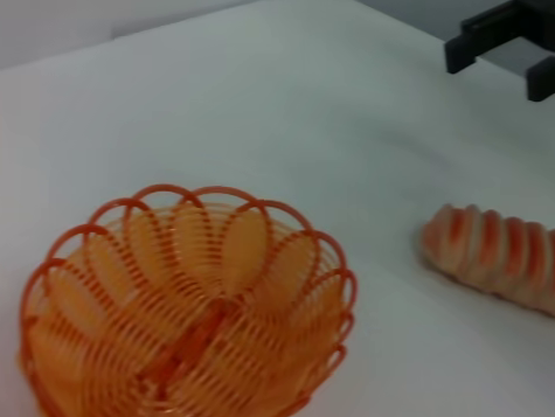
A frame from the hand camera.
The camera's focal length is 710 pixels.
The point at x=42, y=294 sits 0.29 m from the camera.
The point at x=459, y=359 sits 0.40 m from the camera.
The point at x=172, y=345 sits 0.33 m from the camera.
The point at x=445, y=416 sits 0.36 m from the camera.
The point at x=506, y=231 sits 0.45 m from the camera.
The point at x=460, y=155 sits 0.61 m from the camera.
